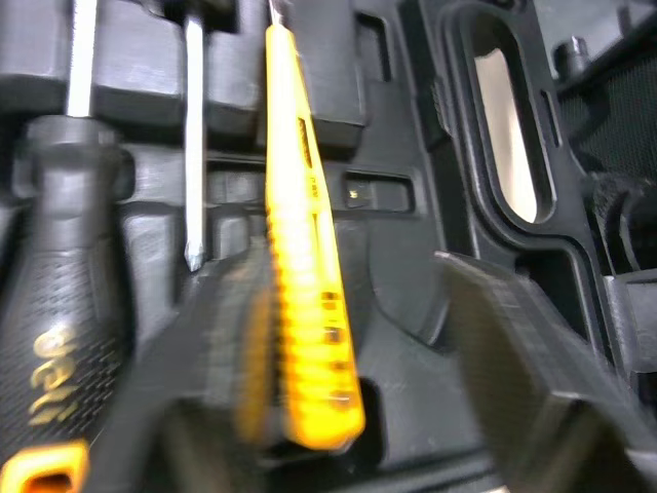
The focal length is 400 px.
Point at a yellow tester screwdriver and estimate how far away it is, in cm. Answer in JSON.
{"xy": [320, 377], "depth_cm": 9.5}
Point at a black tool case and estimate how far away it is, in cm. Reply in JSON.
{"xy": [388, 64], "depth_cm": 14.8}
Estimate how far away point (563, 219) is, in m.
0.15
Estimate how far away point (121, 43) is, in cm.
10.6
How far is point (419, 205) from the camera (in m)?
0.14
